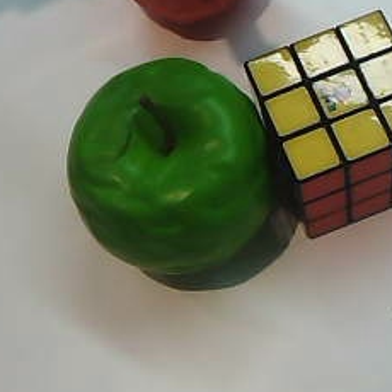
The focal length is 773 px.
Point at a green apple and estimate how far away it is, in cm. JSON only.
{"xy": [168, 164], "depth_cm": 27.6}
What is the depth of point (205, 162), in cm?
27.1
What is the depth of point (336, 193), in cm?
29.5
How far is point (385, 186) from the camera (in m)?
0.305
